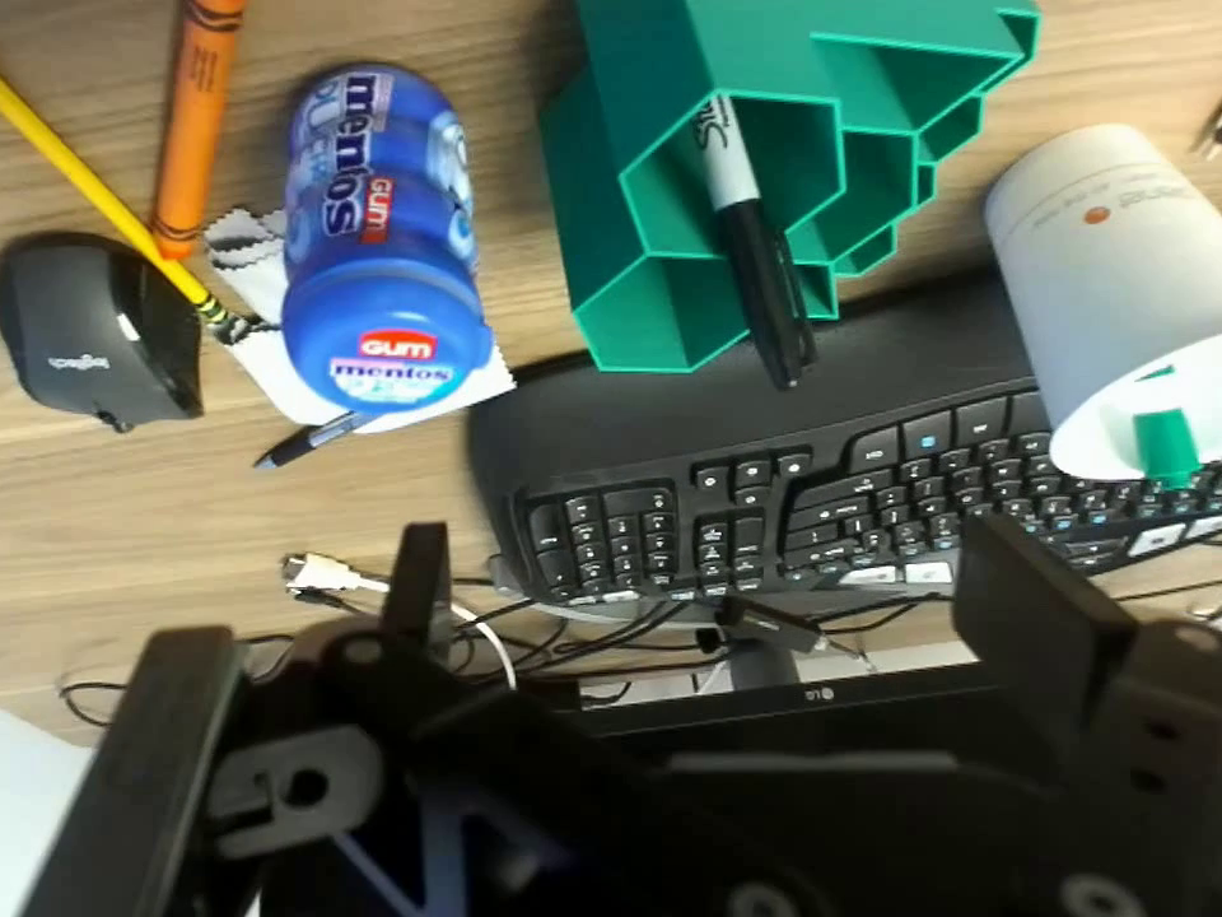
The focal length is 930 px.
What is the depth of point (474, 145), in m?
0.31
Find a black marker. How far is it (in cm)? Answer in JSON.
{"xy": [766, 275], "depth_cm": 23.1}
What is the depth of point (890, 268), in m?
0.38
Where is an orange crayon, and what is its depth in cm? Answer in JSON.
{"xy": [195, 129], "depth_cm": 27.6}
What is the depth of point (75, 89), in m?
0.27
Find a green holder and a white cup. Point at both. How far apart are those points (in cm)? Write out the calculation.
Green holder: at (592, 190), depth ≈ 25.4 cm
White cup: at (1111, 254), depth ≈ 29.7 cm
Gap across the image ≈ 16.8 cm
Depth gap = 29.7 - 25.4 = 4.3 cm
Distance = √(gap across the image² + depth gap²) = √(16.8² + 4.3²) = 17.3 cm
